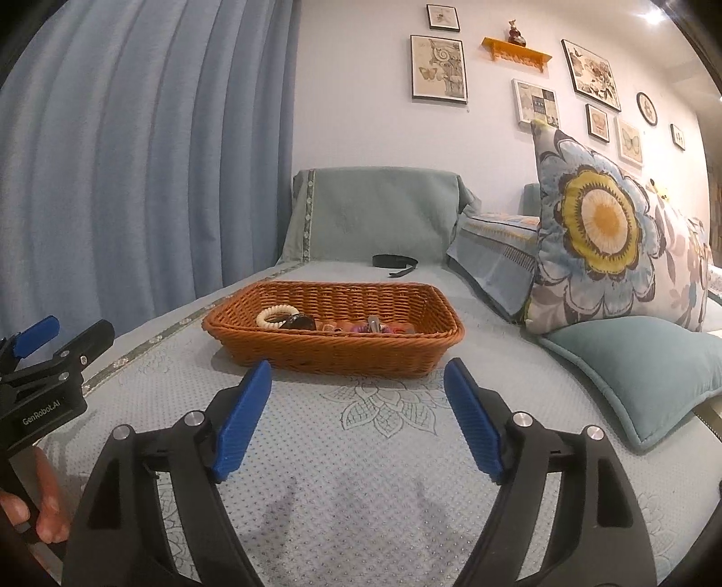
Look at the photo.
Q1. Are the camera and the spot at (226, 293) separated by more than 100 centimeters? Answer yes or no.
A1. No.

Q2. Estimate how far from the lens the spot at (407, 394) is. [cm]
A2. 26.6 centimeters.

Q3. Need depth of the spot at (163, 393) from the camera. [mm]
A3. 234 millimeters.

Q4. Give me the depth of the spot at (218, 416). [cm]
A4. 7.1 centimeters.

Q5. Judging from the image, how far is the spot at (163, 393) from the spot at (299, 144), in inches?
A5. 56.5 inches.

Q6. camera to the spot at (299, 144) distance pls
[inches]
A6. 52.4 inches.

